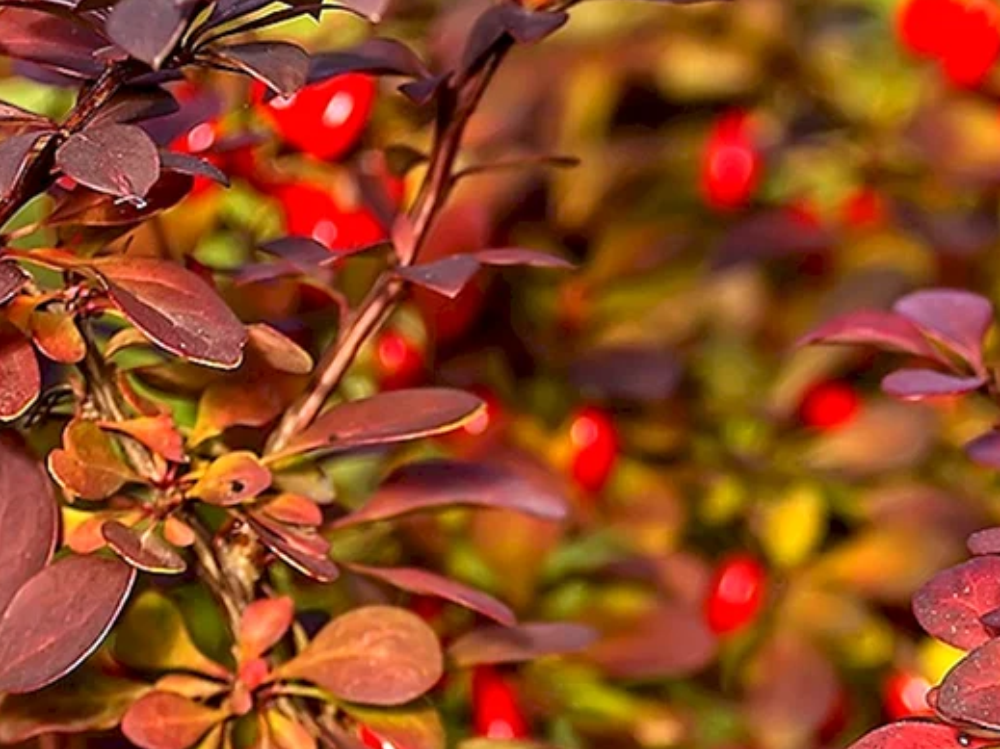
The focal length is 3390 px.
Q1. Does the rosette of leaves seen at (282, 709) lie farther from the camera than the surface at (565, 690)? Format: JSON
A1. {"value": false}

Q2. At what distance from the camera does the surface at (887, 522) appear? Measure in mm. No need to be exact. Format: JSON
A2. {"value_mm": 406}

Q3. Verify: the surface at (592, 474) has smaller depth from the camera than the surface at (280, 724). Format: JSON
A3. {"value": false}

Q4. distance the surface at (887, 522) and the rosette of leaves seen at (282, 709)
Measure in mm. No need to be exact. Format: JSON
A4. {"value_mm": 114}

